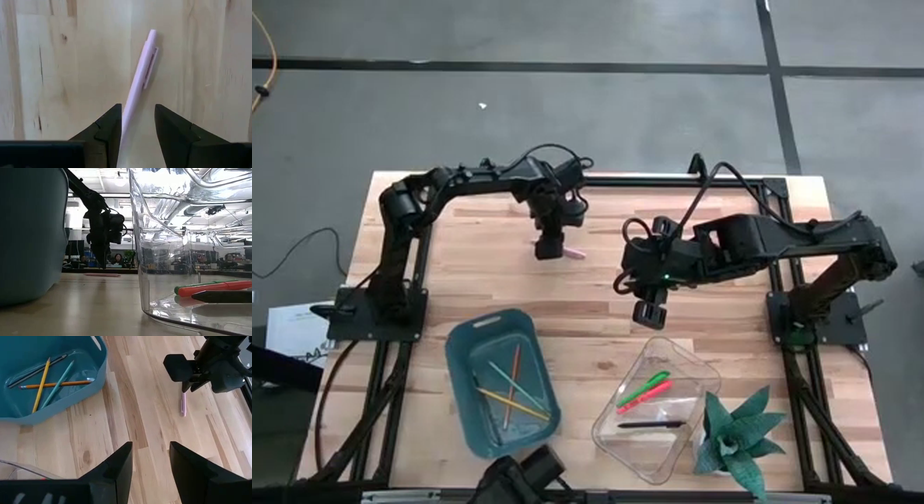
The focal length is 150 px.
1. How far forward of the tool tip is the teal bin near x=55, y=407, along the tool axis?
22.5 centimeters
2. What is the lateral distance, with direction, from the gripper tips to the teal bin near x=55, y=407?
18.9 centimeters to the left
